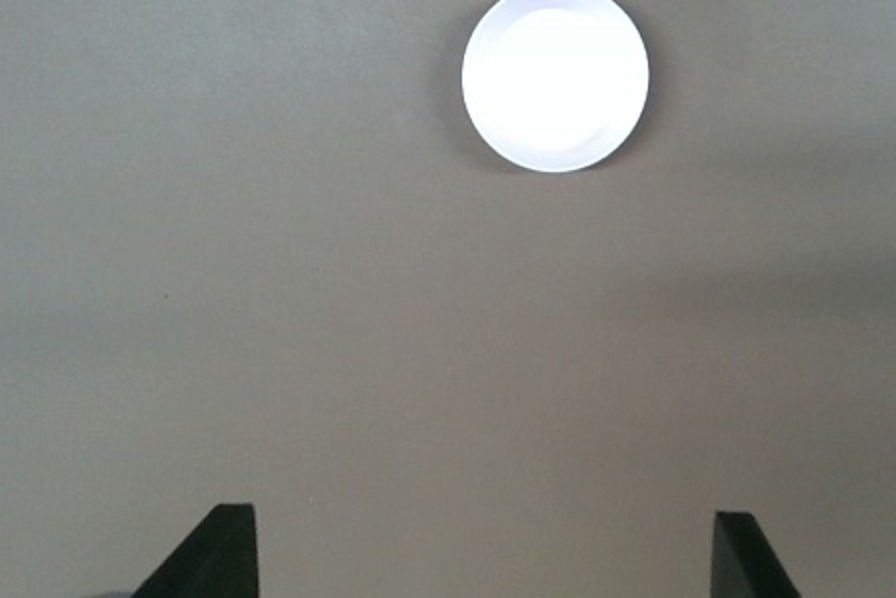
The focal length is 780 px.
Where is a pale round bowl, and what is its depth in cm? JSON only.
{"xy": [557, 77], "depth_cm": 53.4}
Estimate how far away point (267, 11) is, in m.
0.534
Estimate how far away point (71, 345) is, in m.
0.595
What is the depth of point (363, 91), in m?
0.545
